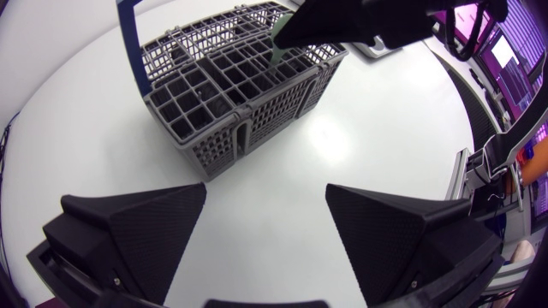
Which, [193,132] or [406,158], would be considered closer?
[193,132]

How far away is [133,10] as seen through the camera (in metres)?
0.079

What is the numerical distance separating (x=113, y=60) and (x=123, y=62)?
4.0 centimetres

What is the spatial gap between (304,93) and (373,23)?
0.172m

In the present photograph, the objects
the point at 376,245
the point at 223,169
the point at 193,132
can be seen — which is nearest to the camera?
the point at 376,245

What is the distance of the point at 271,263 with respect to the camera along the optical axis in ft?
0.655

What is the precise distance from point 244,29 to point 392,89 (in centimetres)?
35.9

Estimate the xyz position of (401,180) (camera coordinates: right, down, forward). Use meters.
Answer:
(0.233, 0.070, 0.271)

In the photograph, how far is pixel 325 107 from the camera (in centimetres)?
31.2

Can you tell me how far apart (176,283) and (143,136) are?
210mm

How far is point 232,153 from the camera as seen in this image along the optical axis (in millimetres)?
215

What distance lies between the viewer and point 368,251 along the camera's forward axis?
6.6 centimetres

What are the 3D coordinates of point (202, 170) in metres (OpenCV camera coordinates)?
(-0.066, 0.032, 0.192)

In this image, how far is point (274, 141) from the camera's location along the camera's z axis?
272 mm

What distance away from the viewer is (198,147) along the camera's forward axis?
146 mm

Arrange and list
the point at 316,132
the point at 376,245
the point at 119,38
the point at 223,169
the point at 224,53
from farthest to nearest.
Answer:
the point at 119,38
the point at 316,132
the point at 223,169
the point at 224,53
the point at 376,245

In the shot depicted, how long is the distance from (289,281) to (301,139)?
0.651ft

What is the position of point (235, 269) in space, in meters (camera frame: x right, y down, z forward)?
(-0.037, 0.154, 0.192)

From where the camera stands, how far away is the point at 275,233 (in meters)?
0.218

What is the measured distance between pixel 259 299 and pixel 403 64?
0.645 m

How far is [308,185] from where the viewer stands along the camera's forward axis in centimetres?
25.0

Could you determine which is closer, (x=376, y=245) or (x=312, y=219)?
(x=376, y=245)

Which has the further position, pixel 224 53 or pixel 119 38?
pixel 119 38
